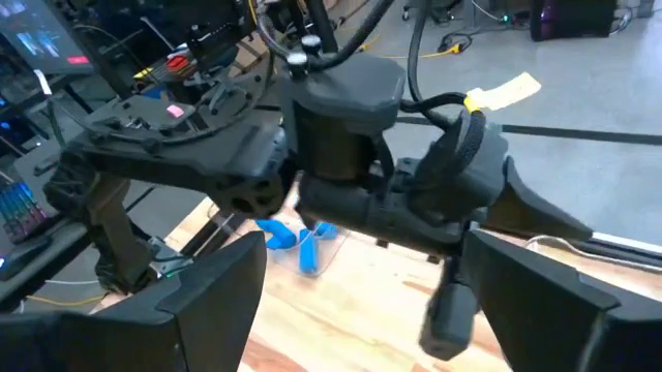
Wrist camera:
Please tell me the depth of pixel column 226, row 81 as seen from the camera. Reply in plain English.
Pixel column 226, row 81 sits about 3.66 meters away.
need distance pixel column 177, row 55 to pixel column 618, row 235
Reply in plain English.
Roughly 2.70 meters in a straight line.
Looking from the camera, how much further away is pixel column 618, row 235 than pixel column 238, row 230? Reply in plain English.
0.58 meters, approximately.
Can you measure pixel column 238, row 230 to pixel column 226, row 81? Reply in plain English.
It's about 3.32 meters.
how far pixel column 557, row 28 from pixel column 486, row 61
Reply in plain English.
My estimate is 0.51 meters.
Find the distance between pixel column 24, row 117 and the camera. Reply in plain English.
Around 3.14 meters.
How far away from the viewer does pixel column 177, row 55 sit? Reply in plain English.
Maybe 2.34 meters.
